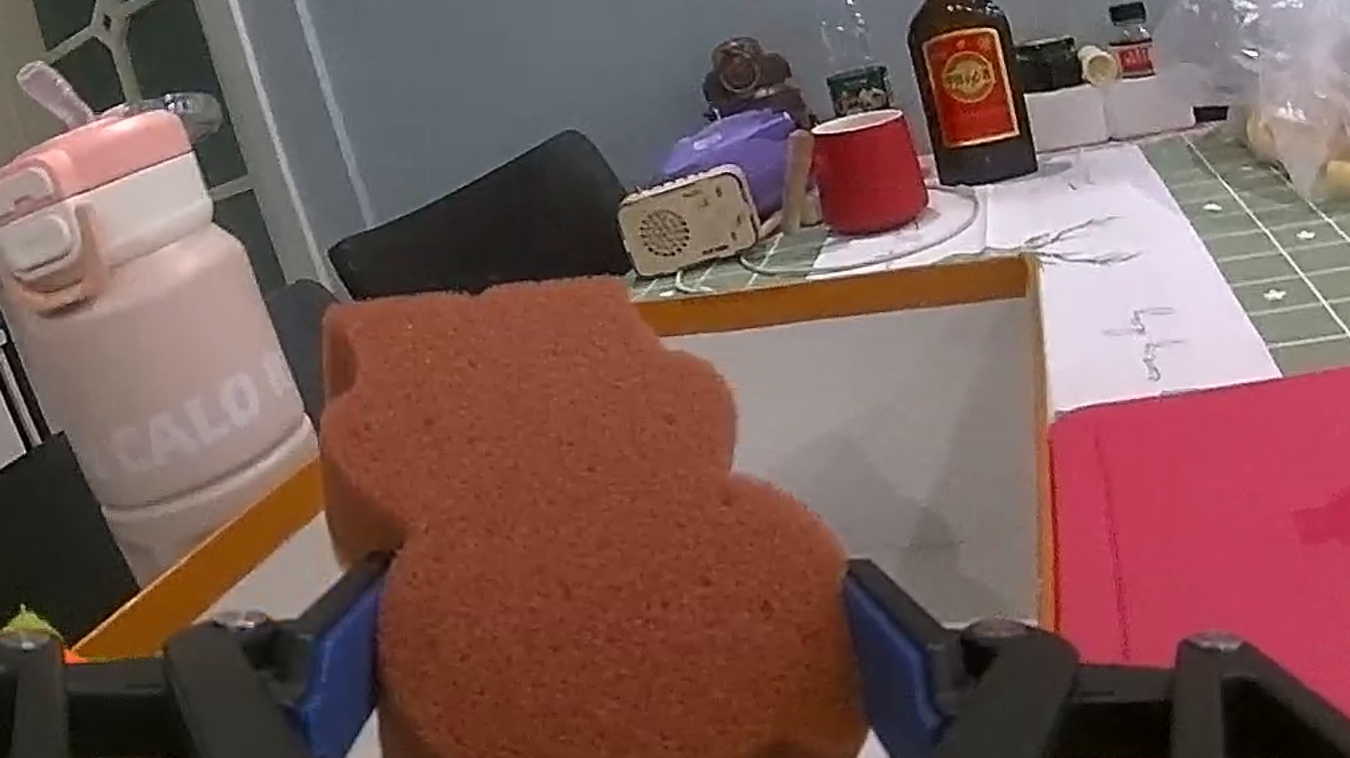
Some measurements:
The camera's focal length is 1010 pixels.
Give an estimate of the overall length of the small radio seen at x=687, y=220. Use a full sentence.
From one end to the other, the small radio seen at x=687, y=220 is roughly 11.5 cm.
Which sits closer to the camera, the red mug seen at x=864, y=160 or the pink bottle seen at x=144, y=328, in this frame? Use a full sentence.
Of the red mug seen at x=864, y=160 and the pink bottle seen at x=144, y=328, nearest the camera position is the pink bottle.
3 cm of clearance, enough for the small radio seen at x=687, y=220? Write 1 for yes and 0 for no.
0
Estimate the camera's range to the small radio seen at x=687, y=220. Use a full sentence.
The distance between the lens and the small radio seen at x=687, y=220 is 83.8 cm.
